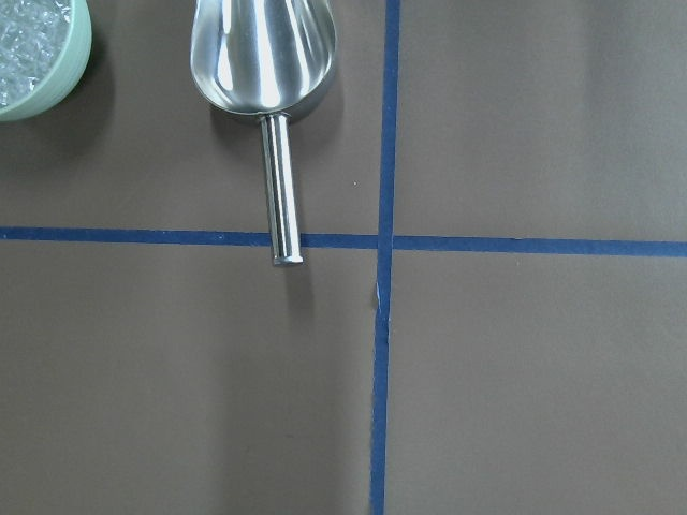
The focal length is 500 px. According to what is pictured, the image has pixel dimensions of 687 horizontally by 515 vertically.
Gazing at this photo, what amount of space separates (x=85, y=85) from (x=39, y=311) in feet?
0.568

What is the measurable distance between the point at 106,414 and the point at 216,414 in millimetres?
83

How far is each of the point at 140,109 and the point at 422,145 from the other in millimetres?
209

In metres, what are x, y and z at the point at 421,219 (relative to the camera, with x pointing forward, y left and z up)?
(0.346, -0.053, 0.025)

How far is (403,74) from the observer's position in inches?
13.78

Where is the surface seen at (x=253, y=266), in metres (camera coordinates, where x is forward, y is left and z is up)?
(0.356, 0.065, -0.008)

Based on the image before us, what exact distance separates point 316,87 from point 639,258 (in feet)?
0.792

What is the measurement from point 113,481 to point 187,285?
0.153m

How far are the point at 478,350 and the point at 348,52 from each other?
0.751 ft

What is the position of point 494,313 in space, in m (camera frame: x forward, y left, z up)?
(0.340, -0.102, -0.040)

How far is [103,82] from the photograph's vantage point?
0.371 m

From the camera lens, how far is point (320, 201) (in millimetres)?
353

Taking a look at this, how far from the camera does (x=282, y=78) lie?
33.0 cm

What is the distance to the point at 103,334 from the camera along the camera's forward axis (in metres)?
0.365

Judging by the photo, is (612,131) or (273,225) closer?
(273,225)

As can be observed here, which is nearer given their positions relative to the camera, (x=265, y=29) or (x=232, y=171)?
(x=265, y=29)

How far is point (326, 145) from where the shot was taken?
0.354 meters

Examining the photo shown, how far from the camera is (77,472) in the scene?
0.364m

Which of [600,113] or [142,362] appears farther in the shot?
[142,362]

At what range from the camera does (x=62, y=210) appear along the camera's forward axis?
371 mm

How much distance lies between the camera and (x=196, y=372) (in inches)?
14.09
